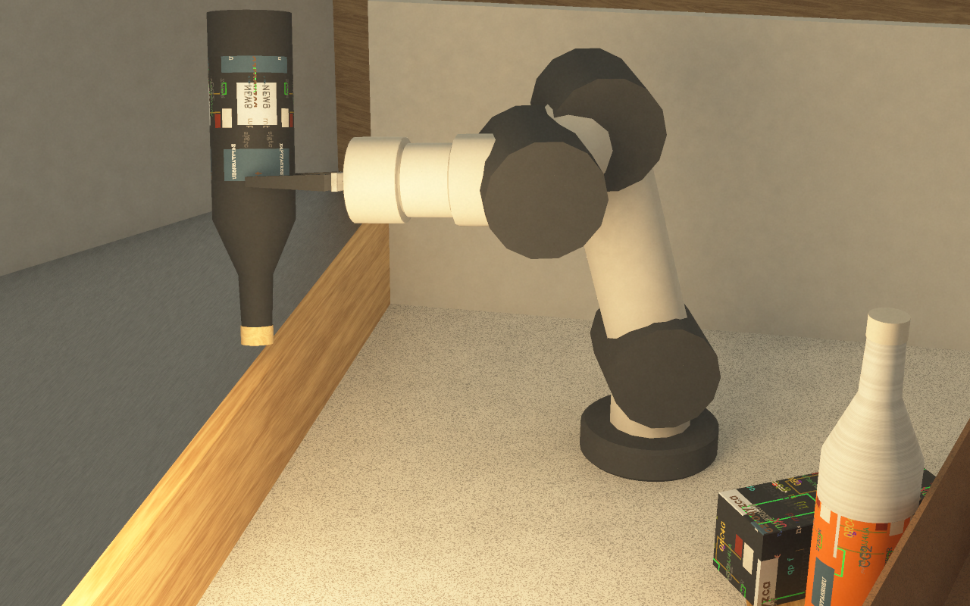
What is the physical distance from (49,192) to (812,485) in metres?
3.517

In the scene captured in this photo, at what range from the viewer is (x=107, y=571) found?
1.102 m

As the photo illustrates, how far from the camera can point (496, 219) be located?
127.3cm

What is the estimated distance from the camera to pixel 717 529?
1.317 m

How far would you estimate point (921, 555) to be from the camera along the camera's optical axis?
1126 millimetres

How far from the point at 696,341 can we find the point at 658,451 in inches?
4.57

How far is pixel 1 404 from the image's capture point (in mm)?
3623

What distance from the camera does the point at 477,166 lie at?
1.296m

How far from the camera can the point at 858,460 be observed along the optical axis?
3.629ft

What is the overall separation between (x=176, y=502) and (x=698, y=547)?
1.543ft

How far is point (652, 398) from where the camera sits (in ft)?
4.742

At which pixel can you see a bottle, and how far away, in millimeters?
(866, 474), 1103 millimeters

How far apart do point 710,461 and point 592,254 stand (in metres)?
0.248

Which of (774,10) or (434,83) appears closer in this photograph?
(434,83)

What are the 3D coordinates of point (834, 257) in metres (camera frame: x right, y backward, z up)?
(0.406, -1.749, 0.053)

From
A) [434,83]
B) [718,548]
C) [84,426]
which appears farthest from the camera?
[84,426]

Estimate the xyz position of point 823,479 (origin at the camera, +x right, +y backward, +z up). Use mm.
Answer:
(255, -1135, -133)
